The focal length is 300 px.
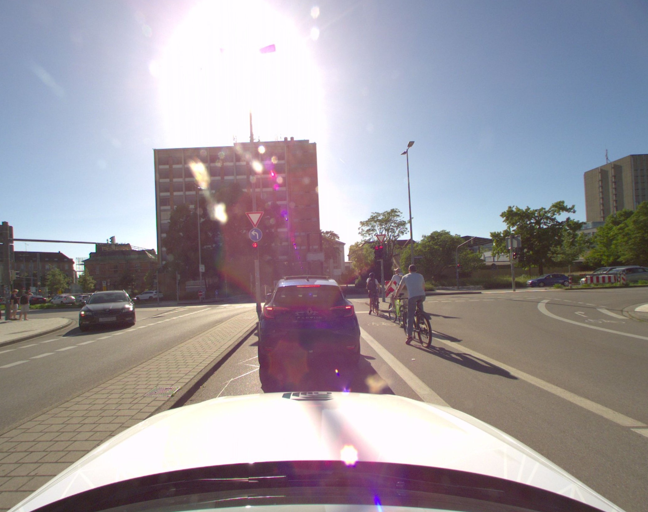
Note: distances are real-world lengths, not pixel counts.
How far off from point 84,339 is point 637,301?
2104 cm

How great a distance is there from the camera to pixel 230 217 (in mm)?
50835

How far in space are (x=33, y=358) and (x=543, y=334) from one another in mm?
12268

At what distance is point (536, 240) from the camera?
4504 centimetres

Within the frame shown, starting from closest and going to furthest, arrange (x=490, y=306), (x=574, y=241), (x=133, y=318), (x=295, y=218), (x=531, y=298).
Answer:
(x=133, y=318)
(x=490, y=306)
(x=531, y=298)
(x=574, y=241)
(x=295, y=218)

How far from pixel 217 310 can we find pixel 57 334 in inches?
282

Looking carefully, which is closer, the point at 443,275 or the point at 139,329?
the point at 139,329

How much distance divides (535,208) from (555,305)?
4509cm

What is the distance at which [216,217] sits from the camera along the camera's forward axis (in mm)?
49555

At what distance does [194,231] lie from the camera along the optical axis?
1935 inches

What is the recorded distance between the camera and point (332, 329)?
491cm

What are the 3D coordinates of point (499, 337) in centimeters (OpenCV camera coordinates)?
(428, 200, 766)

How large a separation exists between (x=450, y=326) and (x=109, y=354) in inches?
359

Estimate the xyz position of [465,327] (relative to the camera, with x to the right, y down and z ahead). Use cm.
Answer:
(415, 211, 921)

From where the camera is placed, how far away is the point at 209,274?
50167mm

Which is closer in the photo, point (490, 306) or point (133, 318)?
point (133, 318)

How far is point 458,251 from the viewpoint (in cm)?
4176

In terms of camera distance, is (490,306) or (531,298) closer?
(490,306)

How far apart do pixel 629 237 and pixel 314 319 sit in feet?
205

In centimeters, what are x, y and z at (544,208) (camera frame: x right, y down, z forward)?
(3361, -705, 4985)

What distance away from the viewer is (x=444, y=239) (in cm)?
4474

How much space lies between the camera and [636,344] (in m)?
6.83

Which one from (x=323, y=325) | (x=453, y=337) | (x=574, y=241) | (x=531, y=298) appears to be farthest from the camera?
(x=574, y=241)
